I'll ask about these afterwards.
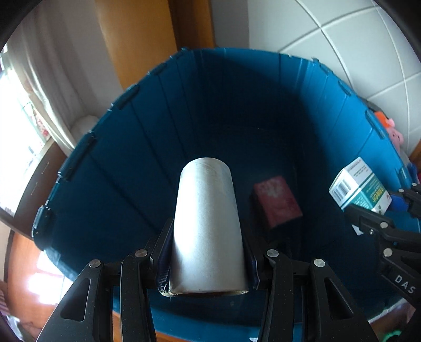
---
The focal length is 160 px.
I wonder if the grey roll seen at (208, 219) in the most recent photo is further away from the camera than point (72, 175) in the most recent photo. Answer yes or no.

no

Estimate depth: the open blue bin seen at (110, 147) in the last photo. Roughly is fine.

173 millimeters

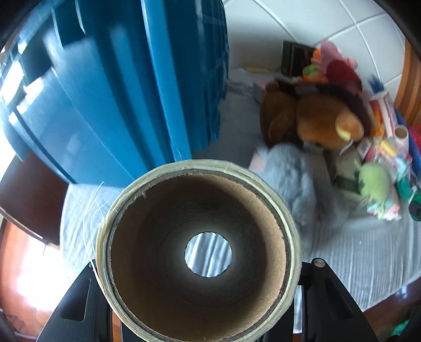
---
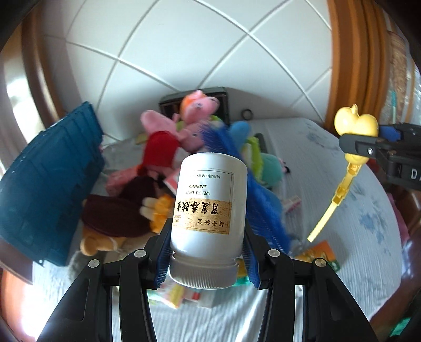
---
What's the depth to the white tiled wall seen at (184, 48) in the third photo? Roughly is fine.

523 millimeters

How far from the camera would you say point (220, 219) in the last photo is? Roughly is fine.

87 millimeters

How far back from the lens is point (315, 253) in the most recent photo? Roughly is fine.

261 millimeters

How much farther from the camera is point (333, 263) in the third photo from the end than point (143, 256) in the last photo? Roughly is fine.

117 millimeters

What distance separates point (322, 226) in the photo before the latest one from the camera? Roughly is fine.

204 millimeters

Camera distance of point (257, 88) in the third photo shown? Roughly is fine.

666 millimeters

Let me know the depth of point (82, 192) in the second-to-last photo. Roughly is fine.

297 millimeters

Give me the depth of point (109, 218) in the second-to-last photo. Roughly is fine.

52 millimeters

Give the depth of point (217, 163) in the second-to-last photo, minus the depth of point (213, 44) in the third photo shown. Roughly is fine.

-460 millimeters

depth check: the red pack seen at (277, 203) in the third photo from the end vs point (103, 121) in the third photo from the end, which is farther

the red pack seen at (277, 203) in the third photo from the end

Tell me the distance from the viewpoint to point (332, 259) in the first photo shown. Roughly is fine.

196 millimeters

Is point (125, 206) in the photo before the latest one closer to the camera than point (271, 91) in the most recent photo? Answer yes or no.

yes

